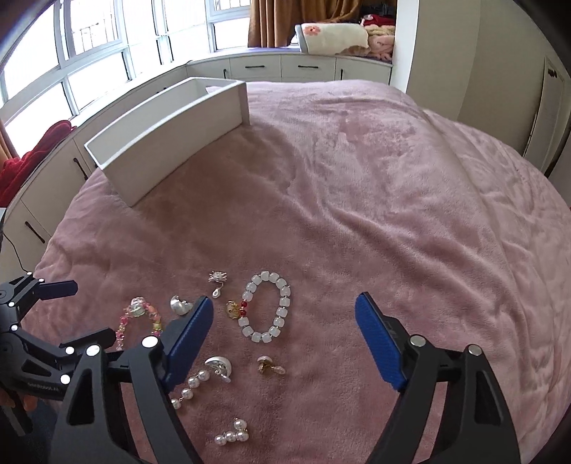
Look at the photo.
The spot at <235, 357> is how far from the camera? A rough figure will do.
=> 0.18 m
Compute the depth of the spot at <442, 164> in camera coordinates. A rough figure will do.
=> 0.25 m
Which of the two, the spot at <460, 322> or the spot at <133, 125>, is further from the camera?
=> The spot at <133, 125>
